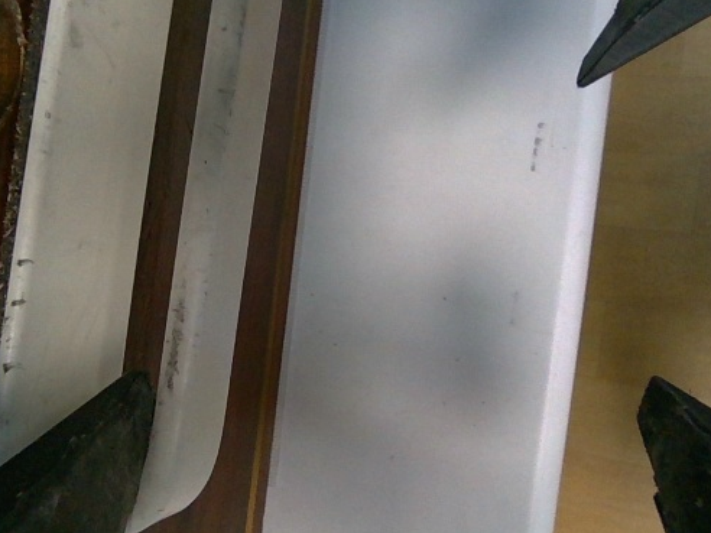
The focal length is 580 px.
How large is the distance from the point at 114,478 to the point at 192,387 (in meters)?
0.024

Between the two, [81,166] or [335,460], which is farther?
[335,460]

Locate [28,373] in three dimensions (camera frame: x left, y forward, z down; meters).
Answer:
(0.052, 0.089, 0.017)

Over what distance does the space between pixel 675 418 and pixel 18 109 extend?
0.113 m

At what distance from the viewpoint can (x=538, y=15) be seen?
24.9 centimetres

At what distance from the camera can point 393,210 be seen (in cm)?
26.2

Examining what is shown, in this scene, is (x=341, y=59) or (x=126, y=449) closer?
(x=126, y=449)

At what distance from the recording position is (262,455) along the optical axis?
26.3 centimetres

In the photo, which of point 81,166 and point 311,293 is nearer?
point 81,166

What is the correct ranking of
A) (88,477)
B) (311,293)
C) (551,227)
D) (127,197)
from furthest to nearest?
(311,293), (551,227), (127,197), (88,477)

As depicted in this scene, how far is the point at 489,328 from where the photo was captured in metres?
0.245

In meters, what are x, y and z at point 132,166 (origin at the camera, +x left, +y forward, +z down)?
(0.041, 0.106, -0.018)

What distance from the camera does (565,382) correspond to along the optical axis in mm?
237

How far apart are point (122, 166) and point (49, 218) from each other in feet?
0.058

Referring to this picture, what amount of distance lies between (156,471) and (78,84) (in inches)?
2.67

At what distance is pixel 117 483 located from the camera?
8.6 cm

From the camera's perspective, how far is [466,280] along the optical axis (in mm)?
249

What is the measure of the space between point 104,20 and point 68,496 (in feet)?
0.251

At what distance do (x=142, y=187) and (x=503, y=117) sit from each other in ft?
0.598

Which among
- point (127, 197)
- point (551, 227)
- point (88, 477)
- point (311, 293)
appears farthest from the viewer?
point (311, 293)

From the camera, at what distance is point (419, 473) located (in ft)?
0.824

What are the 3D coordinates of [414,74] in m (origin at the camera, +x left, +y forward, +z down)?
(-0.026, 0.264, -0.086)

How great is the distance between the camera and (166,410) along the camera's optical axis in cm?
10.2
